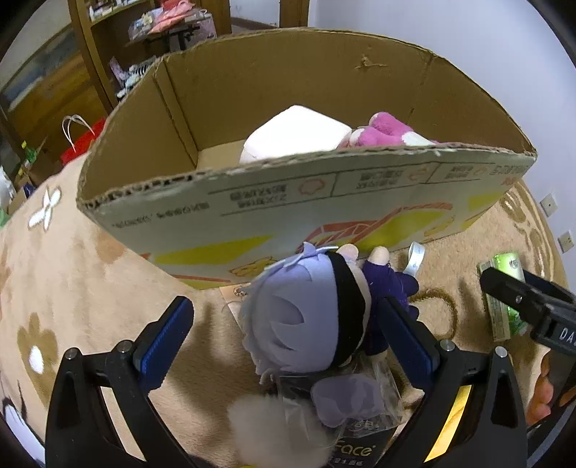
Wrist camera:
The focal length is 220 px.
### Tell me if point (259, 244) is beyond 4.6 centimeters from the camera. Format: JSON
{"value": true}

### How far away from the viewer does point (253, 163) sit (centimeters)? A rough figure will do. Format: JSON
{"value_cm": 5}

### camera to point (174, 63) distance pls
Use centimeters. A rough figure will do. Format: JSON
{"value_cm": 11}

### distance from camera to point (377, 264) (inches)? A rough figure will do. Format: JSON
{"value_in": 5}

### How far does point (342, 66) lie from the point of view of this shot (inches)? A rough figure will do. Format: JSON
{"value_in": 6}

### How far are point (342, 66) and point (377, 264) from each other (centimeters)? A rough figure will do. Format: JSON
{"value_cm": 16}

